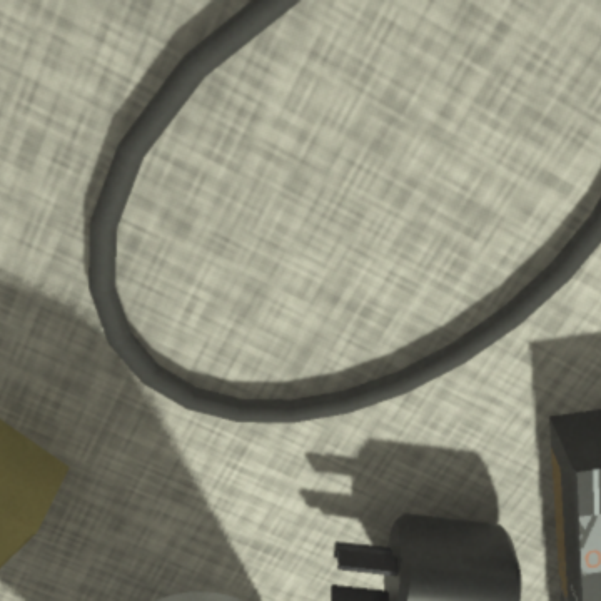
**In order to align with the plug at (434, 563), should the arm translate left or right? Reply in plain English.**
The lateral correction needed for the plug at (434, 563) is to the right.

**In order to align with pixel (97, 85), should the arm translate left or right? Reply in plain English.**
The lateral correction needed for pixel (97, 85) is to the left.

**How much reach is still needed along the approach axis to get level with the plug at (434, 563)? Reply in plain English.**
The approach depth from the fingertips to the plug at (434, 563) is about 7.4 centimetres.

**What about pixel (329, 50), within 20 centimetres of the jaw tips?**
yes

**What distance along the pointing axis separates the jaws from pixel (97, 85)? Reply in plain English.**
The fingertips would come level with pixel (97, 85) after a forward move of 10.6 centimetres.

